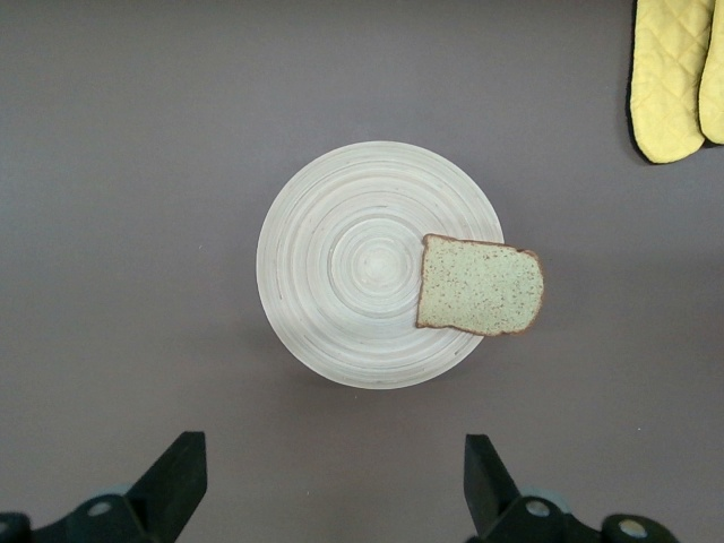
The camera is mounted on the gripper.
In the photo, does the bread at (481, 289) appear to the left of the hand?
Answer:
nope
What distance is the plate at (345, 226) from the robot's fingertips?
Answer:
about 0.399 m
How big a vertical shift, in the end effector's frame, aims the gripper at the bread at (481, 289)?
Answer:
up by 0.017 m
